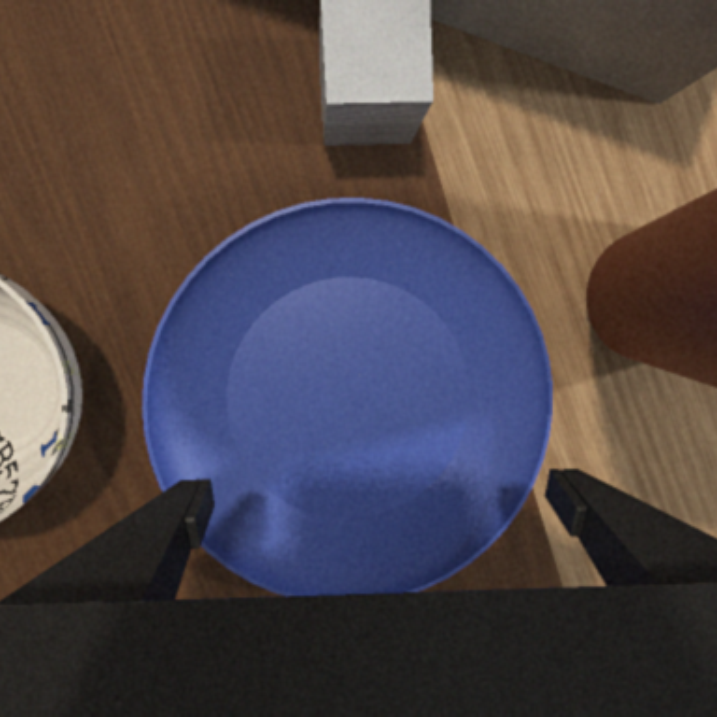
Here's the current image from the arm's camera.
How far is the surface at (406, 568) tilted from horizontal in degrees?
42
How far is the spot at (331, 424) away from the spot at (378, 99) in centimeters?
11
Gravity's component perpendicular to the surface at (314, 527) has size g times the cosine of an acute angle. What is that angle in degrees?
25
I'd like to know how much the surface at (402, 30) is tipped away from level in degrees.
0
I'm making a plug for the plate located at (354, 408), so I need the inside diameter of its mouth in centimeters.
14
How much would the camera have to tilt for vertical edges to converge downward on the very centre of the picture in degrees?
7
